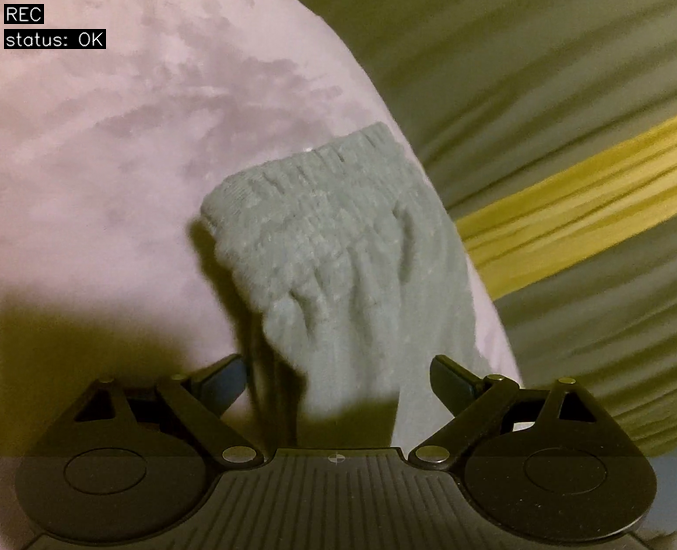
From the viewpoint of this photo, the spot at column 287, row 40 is 242 mm away.
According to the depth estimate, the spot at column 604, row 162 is 704 mm from the camera.
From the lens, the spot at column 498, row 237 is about 1003 mm away.
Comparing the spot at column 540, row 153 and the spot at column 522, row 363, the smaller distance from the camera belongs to the spot at column 540, row 153.
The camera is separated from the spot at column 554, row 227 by 884 mm.
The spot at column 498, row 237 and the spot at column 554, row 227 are 206 mm apart.
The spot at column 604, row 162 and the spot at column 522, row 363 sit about 845 mm from each other.
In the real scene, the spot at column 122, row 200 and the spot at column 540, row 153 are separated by 1072 mm, point to point.
